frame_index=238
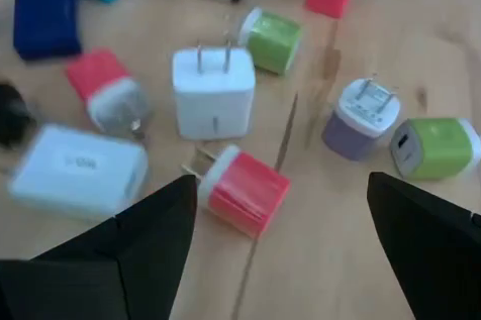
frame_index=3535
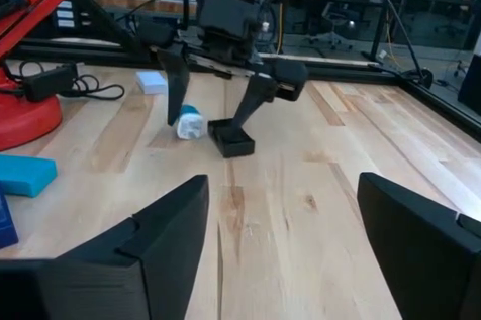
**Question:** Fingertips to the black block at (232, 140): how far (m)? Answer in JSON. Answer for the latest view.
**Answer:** {"estimate_m": 0.246}

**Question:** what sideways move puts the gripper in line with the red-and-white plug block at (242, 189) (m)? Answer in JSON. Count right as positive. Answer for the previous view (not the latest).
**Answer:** {"right_m": -0.019}

